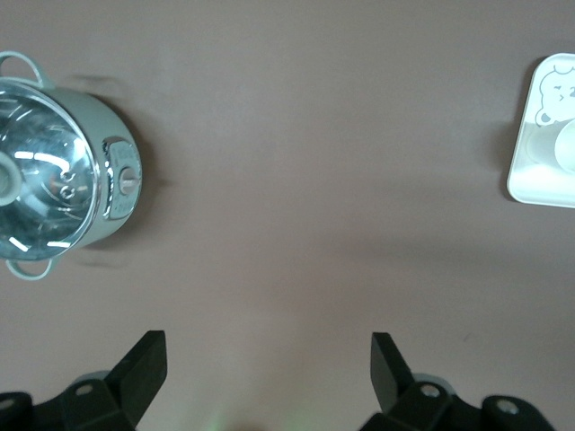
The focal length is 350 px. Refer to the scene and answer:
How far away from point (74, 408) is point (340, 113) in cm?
51.9

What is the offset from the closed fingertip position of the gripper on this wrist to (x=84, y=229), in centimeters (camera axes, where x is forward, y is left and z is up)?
(30.5, 26.8, 4.9)

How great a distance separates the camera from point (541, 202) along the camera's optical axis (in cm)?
55.0

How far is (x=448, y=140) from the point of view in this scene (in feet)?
1.79

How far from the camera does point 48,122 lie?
498 mm

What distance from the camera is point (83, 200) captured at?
1.711 feet

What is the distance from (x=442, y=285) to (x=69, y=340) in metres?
0.70

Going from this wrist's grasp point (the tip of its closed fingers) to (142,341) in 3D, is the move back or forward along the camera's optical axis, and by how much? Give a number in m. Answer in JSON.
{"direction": "back", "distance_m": 0.025}

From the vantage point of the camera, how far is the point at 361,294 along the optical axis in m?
0.61

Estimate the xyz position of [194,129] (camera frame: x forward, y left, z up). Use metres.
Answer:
(0.564, 0.156, 0.146)

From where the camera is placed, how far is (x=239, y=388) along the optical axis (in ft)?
2.18

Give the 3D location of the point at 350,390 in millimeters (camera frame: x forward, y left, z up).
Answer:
(652, -114, -321)

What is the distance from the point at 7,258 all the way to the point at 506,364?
0.83 m

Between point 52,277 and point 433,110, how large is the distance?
28.42 inches

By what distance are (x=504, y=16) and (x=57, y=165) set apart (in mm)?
697

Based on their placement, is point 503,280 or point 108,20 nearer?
point 108,20

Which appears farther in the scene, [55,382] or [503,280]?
[55,382]

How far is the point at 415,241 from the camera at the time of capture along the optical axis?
583 millimetres

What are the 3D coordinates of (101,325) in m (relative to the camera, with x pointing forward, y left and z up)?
(0.652, 0.357, -0.200)

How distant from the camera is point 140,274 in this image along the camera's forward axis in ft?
2.05

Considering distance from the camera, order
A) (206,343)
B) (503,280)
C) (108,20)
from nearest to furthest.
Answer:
(108,20) → (503,280) → (206,343)

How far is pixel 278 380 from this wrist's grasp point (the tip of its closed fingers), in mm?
548

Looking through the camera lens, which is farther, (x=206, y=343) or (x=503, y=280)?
(x=206, y=343)

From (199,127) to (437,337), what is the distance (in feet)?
1.80

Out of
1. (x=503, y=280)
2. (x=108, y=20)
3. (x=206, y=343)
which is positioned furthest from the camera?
(x=206, y=343)

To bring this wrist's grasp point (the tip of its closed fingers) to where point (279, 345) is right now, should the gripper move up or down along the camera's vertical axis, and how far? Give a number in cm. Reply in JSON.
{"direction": "down", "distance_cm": 16.9}

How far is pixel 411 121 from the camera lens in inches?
21.37
